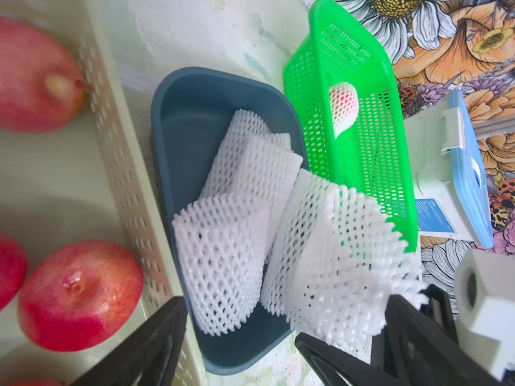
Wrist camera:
> Swiping the smooth red apple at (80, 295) toward the gripper: left or right, from the camera's view?
Right
> If the image gets a direction arrow showing which way the gripper must move to reach the smooth red apple, does it point right or left?
Left
